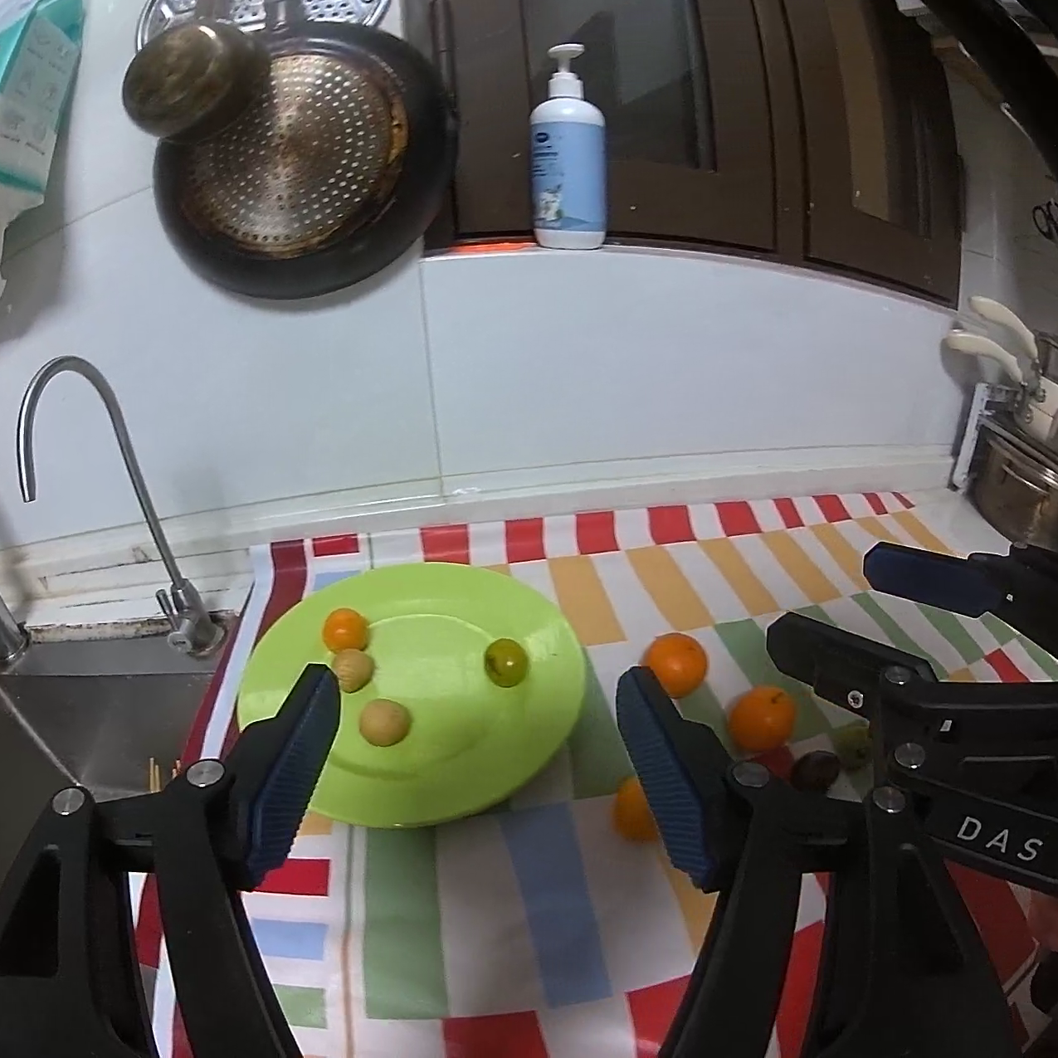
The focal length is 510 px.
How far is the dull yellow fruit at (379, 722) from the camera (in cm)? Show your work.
Physical span ~ 2.9 cm
Opposite edges: (359, 722), (411, 722)
Span in pixels = 411 - 359 = 52 px
Distance = focal length * physical span / span in pixels = 510 * 2.9 / 52 = 28.4 cm
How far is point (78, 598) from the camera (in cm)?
41.7
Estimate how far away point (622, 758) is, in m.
0.26
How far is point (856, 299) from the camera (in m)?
0.37
